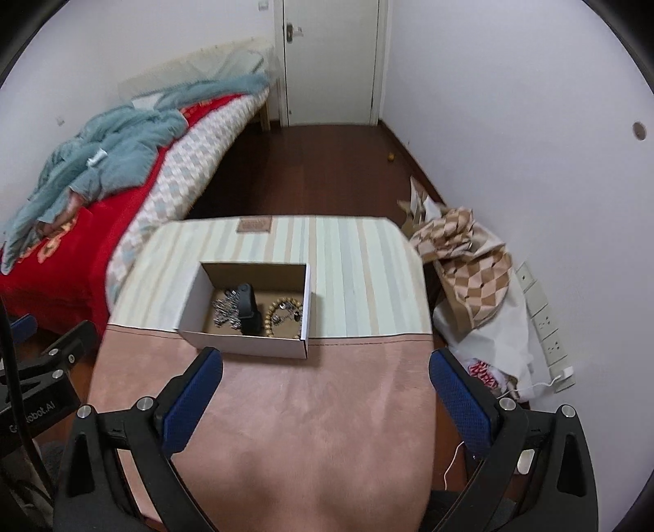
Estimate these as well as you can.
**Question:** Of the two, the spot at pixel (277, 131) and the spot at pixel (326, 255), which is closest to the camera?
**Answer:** spot at pixel (326, 255)

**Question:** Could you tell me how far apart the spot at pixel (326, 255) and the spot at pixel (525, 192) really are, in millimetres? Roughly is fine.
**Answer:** 738

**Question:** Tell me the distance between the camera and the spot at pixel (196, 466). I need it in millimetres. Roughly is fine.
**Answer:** 243

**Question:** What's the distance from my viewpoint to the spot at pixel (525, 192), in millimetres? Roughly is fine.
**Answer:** 622

